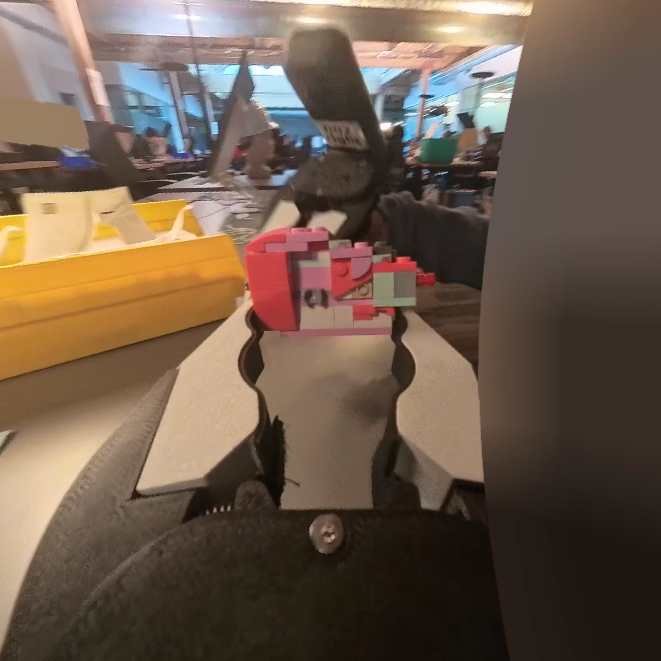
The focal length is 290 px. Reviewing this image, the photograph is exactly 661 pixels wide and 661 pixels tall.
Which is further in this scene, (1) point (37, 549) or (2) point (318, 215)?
(2) point (318, 215)

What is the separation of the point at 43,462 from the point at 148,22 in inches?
259.50

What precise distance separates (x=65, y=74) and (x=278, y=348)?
22.529ft

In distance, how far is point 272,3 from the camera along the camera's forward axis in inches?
161.44

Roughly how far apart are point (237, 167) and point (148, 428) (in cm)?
258.9

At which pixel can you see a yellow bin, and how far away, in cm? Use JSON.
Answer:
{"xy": [95, 286], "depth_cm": 26.6}

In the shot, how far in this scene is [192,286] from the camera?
0.314 m

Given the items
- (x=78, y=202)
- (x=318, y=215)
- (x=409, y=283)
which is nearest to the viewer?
(x=409, y=283)

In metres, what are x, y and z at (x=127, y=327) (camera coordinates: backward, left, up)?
(-0.300, 0.207, 0.003)

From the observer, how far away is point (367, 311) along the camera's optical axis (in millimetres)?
118

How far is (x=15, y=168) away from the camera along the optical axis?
1.872 m

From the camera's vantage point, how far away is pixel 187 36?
4.430 m

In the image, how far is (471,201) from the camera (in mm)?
3643

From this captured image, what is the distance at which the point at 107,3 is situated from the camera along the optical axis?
4119mm

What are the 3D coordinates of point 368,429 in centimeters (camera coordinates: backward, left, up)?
(-21.9, -2.9, -7.4)

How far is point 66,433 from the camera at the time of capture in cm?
21.6

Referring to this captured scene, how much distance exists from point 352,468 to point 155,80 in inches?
273.35

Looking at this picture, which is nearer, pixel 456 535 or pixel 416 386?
pixel 456 535
